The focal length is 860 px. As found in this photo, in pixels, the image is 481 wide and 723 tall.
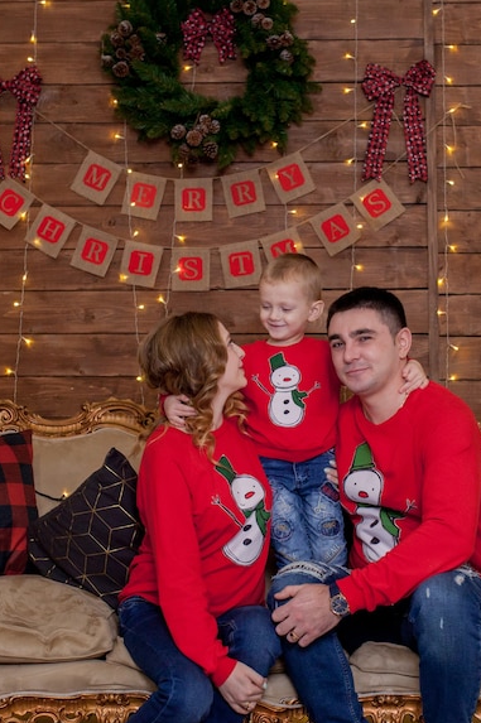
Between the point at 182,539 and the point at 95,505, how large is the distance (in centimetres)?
57

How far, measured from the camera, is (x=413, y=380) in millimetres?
2163

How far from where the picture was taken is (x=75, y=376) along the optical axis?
3.36 meters

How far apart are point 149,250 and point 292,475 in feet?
4.17

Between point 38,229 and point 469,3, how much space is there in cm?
187

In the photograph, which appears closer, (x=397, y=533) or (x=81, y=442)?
(x=397, y=533)

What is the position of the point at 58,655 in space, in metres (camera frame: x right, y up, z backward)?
(-0.44, -0.71, -2.10)

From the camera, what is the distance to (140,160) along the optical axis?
334 centimetres

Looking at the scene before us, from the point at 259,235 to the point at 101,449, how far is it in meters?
1.04

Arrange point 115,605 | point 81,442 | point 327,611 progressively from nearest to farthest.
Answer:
point 327,611 → point 115,605 → point 81,442

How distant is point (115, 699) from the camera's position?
2086 millimetres

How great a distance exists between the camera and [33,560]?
247 centimetres

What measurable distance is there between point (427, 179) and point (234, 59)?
870 millimetres

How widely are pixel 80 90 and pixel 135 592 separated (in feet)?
6.83

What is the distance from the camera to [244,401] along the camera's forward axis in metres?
2.51

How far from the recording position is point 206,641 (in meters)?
1.89

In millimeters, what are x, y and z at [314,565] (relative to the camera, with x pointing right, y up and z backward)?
(186, -509, -2151)

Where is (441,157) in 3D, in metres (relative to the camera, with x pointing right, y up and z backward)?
(0.77, 0.78, -3.29)

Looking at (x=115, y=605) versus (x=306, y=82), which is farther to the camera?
(x=306, y=82)

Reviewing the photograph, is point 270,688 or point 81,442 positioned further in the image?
point 81,442

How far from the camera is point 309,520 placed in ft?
7.75

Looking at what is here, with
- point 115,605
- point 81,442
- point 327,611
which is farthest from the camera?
point 81,442

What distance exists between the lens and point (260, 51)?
3168mm
